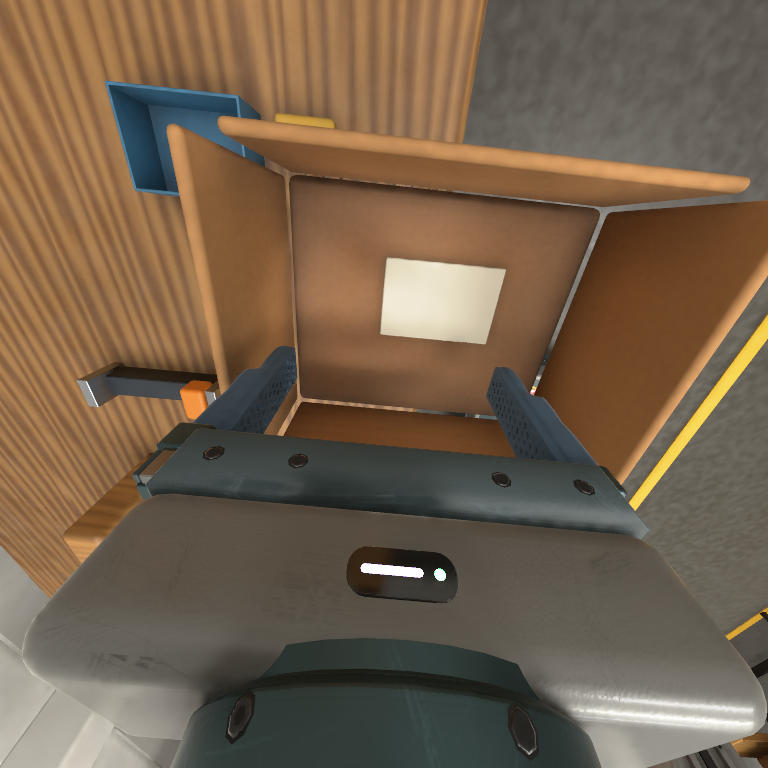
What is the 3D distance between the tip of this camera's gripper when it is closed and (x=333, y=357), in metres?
0.10

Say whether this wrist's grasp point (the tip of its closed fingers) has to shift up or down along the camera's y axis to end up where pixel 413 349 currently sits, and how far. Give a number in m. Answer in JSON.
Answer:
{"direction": "up", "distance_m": 0.023}

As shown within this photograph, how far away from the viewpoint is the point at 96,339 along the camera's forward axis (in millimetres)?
467

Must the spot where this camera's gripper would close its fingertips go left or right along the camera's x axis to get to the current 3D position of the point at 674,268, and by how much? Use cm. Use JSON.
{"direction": "right", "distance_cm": 14.3}

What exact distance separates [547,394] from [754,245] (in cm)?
14.5

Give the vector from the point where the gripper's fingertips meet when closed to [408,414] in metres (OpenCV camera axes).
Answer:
(0.018, 0.036, 0.109)

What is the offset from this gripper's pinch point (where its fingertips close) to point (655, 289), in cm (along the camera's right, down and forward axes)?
(14.2, -4.5, -0.8)

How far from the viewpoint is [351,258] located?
0.706 ft

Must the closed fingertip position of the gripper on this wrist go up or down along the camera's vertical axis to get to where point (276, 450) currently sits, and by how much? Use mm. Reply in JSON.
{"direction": "down", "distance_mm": 24}

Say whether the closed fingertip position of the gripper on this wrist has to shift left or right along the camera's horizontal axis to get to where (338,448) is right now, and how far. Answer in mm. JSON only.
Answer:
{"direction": "left", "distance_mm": 18}

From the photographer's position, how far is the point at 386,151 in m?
0.11

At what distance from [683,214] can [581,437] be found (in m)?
0.14

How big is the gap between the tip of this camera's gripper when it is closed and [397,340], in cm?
8.7

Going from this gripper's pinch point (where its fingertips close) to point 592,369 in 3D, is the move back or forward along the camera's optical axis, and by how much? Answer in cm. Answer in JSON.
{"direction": "forward", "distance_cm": 3.2}

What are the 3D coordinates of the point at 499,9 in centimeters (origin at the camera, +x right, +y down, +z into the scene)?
(31.3, -101.6, 77.4)

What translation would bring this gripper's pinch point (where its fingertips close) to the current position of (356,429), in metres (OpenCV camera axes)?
(-0.029, 0.046, 0.082)

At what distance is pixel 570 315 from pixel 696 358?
101 millimetres

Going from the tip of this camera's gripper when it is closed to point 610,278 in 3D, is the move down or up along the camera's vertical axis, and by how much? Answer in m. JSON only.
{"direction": "up", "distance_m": 0.062}

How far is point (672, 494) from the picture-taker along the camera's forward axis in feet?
5.36

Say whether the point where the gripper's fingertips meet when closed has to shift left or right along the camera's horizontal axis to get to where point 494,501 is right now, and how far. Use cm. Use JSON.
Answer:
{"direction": "right", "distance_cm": 2.0}
